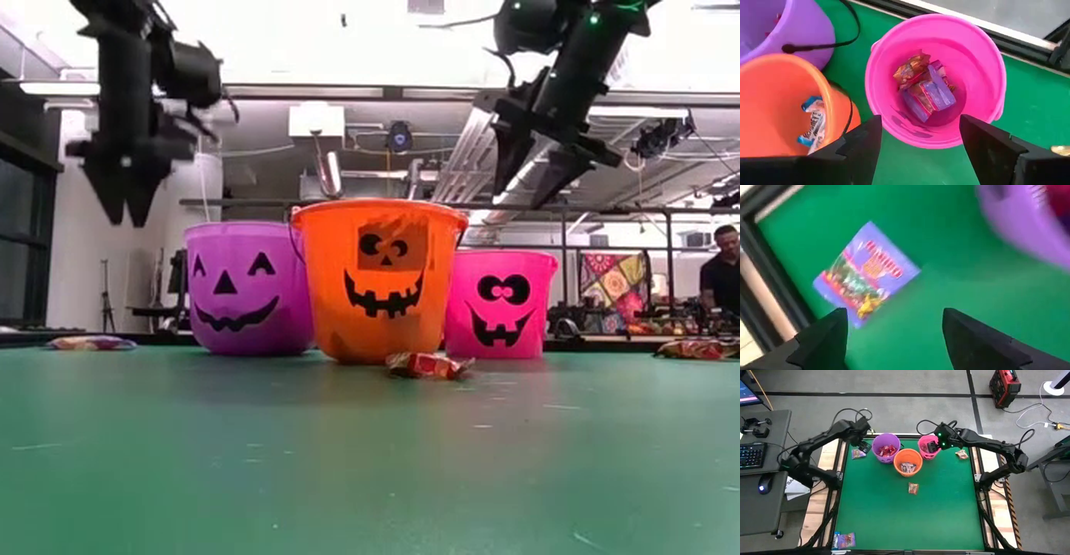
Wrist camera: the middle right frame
### Where does the blue-and-white packet at pixel 865,271 sit laterally compared with the fingertips?
Left by 0.022m

### I want to know how far the blue-and-white packet at pixel 865,271 is from the camera.
0.245m

